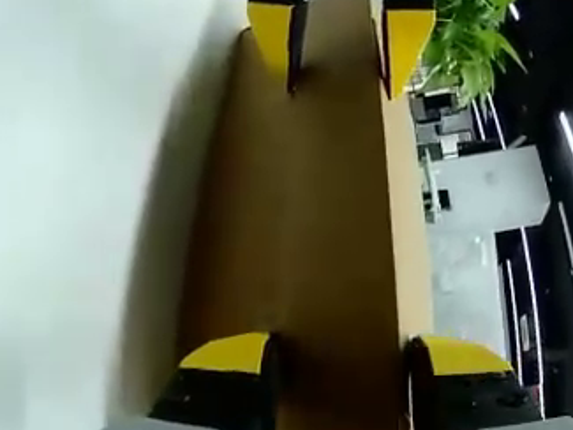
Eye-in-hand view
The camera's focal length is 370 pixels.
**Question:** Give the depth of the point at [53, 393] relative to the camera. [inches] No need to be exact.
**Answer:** 4 inches

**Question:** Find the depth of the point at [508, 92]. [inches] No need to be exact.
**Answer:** 175 inches

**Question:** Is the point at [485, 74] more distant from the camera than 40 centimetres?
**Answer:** Yes

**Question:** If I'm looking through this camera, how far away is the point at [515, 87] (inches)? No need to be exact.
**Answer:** 167 inches

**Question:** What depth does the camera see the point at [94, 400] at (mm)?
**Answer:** 104 millimetres

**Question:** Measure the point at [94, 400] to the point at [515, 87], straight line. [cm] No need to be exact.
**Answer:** 557 centimetres

